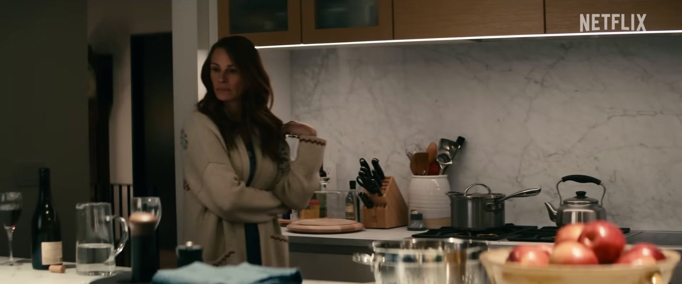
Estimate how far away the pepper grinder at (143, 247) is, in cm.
184.0
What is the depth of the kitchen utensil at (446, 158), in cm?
365.0
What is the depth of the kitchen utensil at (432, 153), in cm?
366.4
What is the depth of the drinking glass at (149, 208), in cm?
205.1
